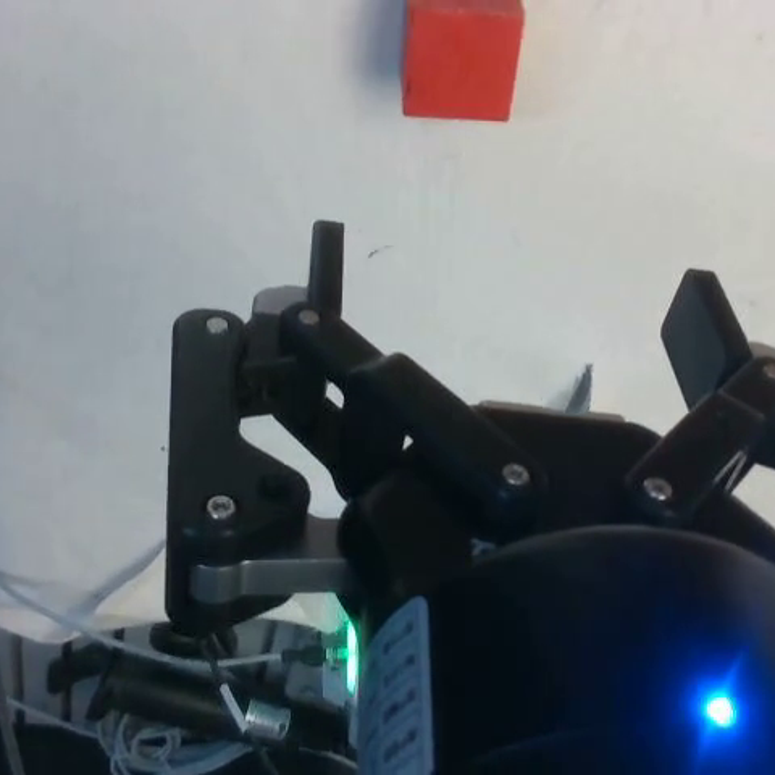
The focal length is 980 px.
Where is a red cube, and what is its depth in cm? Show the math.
Location: (464, 60)
Opposite edges: (402, 55), (518, 62)
Size in pixels = sqrt((518 - 402)^2 + (62 - 55)^2) = 116 px
Actual size ≈ 5.1 cm
Distance from the camera = focal length * actual size / size in pixels = 980 * 5.1 / 116 = 43.1 cm
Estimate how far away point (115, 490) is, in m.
0.689
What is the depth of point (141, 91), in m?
0.491
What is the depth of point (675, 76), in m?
0.490
